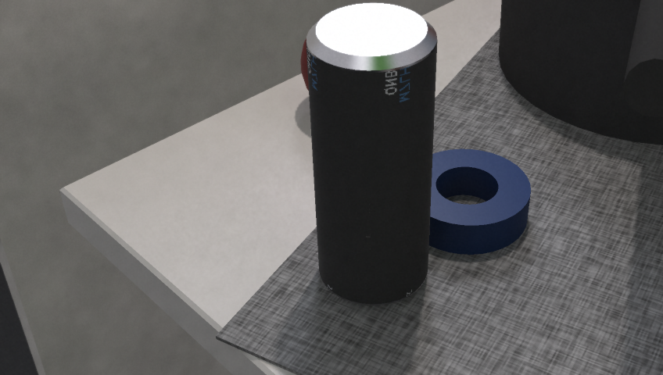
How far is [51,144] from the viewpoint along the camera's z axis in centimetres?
63.5

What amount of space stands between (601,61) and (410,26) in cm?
18.5

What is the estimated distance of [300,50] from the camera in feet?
2.49

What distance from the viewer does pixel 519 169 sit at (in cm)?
48.4

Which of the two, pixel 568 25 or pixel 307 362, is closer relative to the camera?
pixel 307 362

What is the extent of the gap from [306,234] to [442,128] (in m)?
0.12

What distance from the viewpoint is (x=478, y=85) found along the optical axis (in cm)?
58.8

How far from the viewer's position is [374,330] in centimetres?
42.2

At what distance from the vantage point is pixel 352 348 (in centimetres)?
41.4

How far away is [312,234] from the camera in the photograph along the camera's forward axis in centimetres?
47.7

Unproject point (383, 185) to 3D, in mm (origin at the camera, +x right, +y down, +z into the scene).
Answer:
(22, -1, 387)

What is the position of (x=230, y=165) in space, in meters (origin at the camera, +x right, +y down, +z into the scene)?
(-0.058, -0.013, 0.532)

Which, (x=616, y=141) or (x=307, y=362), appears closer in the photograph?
(x=307, y=362)

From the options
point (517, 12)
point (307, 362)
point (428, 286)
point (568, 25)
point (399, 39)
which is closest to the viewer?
point (399, 39)

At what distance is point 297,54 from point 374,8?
1.243 feet

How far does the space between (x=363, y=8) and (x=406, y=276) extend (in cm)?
12.3

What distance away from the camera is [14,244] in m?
0.65

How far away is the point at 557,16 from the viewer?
1.702 ft

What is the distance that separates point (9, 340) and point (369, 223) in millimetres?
1329

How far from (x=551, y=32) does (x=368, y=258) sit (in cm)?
20.1

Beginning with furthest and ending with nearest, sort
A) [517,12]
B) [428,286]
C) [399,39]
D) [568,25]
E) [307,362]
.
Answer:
1. [517,12]
2. [568,25]
3. [428,286]
4. [307,362]
5. [399,39]

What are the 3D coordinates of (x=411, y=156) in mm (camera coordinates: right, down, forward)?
(33, -13, 383)
